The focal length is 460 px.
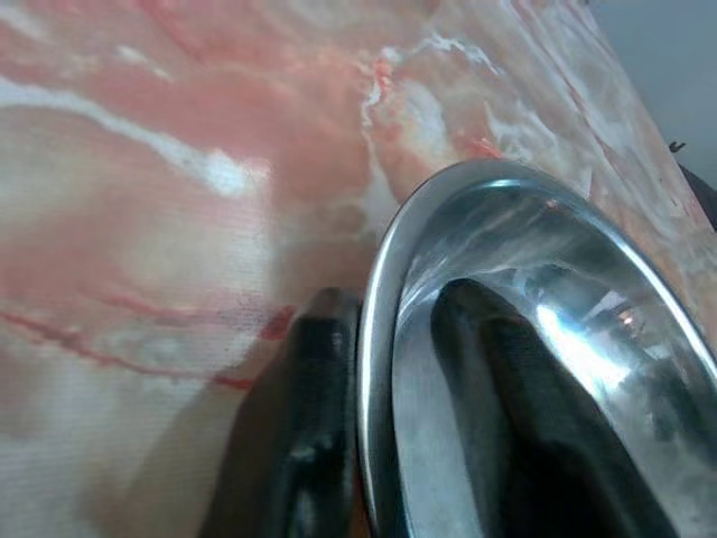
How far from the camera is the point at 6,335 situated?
88mm

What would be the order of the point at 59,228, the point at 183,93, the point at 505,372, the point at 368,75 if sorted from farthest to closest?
1. the point at 368,75
2. the point at 183,93
3. the point at 59,228
4. the point at 505,372

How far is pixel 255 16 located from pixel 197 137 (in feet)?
0.25

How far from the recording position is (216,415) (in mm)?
101

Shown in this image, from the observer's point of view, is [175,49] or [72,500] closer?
[72,500]

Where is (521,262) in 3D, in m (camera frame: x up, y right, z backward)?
(0.003, 0.053, -0.155)

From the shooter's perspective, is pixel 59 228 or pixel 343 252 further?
pixel 343 252

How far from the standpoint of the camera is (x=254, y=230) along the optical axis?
13.0 centimetres

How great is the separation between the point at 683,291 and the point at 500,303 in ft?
1.00

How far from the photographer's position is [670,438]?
16.0cm

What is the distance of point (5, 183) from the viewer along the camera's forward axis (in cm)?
10.1

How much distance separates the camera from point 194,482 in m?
0.09

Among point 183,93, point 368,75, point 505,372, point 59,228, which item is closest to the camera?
point 505,372

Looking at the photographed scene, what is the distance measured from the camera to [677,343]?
0.16 m

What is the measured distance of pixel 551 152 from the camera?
0.29 metres

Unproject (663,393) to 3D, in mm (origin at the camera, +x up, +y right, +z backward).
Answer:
(-44, 108, -164)

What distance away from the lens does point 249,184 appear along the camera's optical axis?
0.451 feet

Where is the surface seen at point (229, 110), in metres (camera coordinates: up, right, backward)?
(0.052, -0.044, -0.147)

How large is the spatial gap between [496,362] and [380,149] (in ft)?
0.43

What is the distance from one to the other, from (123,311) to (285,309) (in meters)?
0.04

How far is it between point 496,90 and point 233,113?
0.19 m

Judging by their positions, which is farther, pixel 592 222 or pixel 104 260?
pixel 592 222
